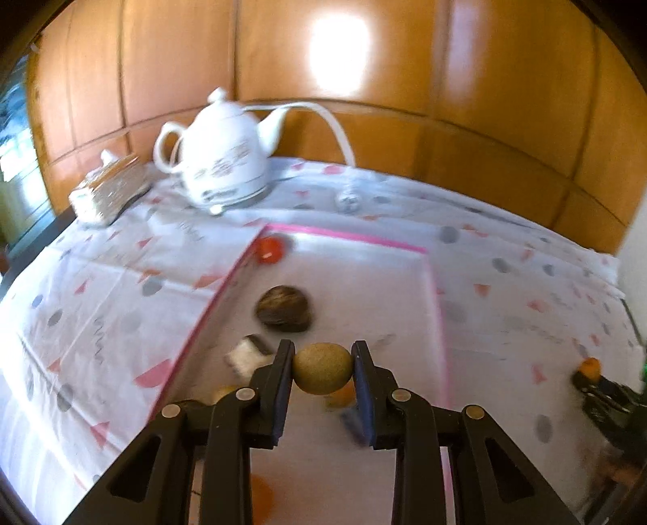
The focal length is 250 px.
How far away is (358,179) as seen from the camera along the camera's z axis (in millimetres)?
422

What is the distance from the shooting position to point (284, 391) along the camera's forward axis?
8.5cm

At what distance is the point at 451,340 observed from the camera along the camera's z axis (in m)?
0.21

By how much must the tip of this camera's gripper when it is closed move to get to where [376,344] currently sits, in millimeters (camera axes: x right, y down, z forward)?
(46, 19, 69)

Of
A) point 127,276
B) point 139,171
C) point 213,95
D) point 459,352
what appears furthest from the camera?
point 139,171

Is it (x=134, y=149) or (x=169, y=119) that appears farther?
(x=134, y=149)

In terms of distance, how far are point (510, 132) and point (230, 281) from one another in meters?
0.54

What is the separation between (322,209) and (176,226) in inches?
8.65

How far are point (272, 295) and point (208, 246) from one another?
0.464 ft

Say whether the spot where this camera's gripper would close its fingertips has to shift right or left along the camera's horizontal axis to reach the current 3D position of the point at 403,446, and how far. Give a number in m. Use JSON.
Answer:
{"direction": "right", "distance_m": 0.022}

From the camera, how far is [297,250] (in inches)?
11.15

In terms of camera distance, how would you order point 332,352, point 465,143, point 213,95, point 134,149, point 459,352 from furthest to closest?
point 134,149
point 465,143
point 213,95
point 459,352
point 332,352

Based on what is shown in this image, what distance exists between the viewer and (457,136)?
1.169 ft

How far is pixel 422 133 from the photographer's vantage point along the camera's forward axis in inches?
14.69

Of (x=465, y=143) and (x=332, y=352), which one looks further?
(x=465, y=143)

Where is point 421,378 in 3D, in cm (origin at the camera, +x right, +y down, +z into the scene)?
(8.0, 7.8, 17.6)

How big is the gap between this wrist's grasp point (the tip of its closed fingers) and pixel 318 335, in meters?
0.07

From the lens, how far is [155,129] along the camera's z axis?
434 millimetres

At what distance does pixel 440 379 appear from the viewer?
0.15 meters

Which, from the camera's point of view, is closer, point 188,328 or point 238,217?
point 188,328

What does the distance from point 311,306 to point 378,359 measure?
7.7cm

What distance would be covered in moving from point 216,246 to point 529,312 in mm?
419

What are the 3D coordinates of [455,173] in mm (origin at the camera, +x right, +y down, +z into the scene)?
(264, -212, 405)

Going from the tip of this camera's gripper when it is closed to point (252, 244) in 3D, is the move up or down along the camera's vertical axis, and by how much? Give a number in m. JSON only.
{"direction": "up", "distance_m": 0.072}

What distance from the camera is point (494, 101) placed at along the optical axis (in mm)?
279

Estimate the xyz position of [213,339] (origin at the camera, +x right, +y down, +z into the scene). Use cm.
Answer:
(-9.1, 4.9, 19.2)

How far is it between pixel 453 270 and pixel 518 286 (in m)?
0.12
